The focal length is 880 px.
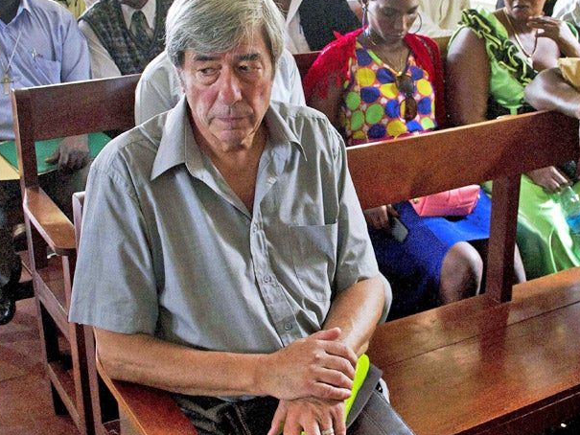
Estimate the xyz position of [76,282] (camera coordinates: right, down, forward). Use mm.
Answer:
(-382, 115, 1582)

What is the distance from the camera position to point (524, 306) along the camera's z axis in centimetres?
238

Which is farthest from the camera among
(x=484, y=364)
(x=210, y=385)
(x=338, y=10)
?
(x=338, y=10)

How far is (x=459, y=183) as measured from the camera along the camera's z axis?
222 cm

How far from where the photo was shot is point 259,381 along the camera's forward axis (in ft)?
4.96

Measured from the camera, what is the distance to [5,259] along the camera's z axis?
303 centimetres

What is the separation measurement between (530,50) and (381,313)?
1.46 m

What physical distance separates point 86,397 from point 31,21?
1602mm

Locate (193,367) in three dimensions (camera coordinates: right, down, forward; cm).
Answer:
(-17, 26, 153)

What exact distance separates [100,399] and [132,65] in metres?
1.72

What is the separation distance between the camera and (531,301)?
7.88 ft

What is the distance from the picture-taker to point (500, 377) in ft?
6.78

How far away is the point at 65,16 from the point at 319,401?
2276 millimetres

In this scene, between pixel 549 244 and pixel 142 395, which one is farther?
pixel 549 244

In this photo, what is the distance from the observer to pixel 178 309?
5.22 feet

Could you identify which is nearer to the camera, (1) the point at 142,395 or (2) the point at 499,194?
(1) the point at 142,395

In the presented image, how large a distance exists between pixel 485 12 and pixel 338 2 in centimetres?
106

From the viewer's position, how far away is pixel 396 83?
270 centimetres

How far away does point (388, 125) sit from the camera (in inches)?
106

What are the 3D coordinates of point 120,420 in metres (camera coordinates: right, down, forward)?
(-0.40, 0.47, 2.07)

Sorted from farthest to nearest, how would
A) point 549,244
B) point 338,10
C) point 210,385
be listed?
point 338,10
point 549,244
point 210,385

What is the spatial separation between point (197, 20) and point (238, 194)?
333mm

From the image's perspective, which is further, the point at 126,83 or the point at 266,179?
the point at 126,83
